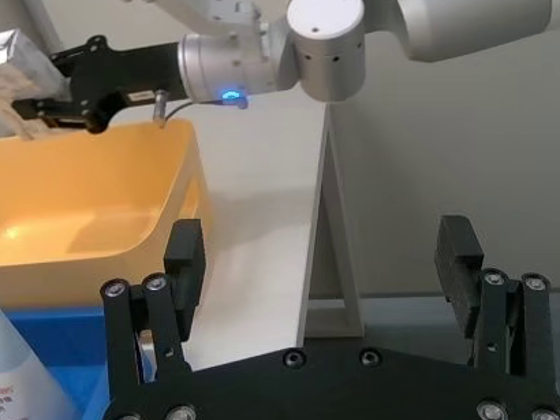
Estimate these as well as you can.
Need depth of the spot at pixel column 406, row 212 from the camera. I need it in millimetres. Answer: 1058 millimetres
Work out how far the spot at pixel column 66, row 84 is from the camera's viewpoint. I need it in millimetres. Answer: 449 millimetres
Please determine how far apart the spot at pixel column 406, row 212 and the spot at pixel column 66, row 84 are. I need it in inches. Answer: 29.6 inches
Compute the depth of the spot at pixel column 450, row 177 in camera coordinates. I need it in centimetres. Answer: 99.1 centimetres
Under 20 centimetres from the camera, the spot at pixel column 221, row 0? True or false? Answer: false
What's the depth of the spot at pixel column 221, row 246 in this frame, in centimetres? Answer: 57.5 centimetres
